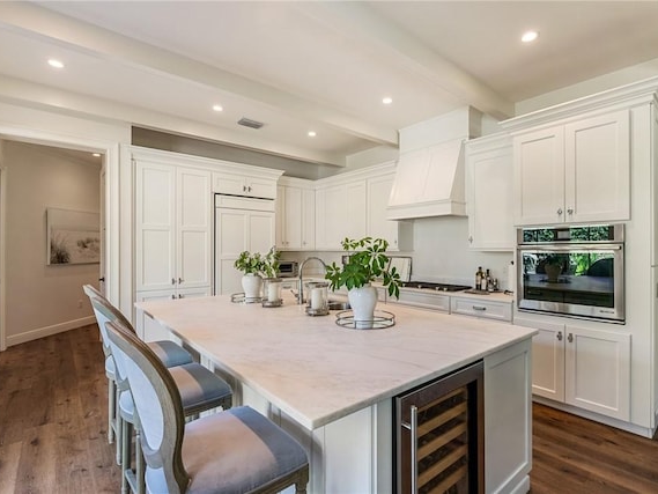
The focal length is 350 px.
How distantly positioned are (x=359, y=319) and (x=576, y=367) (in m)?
1.96

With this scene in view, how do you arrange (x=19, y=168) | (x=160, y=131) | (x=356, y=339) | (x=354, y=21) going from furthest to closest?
(x=19, y=168)
(x=160, y=131)
(x=354, y=21)
(x=356, y=339)

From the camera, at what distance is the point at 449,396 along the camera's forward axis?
1.35 m

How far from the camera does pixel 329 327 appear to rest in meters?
1.82

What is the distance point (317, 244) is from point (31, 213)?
4216 millimetres

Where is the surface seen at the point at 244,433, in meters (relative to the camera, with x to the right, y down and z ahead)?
(-0.30, 0.66, 1.24)

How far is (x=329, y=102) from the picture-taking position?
350 cm

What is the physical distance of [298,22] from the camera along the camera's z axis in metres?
2.31

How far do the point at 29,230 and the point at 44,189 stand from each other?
67 cm

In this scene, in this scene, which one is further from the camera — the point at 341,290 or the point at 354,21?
the point at 341,290

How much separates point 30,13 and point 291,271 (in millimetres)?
3983

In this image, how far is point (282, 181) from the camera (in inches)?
205

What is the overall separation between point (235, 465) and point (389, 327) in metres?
0.97

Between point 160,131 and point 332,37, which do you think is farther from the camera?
point 160,131

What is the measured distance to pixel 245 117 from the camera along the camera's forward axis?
398 cm

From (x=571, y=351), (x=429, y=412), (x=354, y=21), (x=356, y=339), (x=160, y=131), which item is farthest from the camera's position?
(x=160, y=131)

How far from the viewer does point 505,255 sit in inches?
140

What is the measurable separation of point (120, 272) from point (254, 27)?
2769mm

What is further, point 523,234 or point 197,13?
point 523,234

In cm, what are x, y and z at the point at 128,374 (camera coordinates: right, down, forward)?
(-62, 40, 110)

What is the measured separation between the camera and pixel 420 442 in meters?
1.26

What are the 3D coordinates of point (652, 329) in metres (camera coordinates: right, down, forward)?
(2.16, 0.55, 2.28)

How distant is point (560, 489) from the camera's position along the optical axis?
1861 millimetres
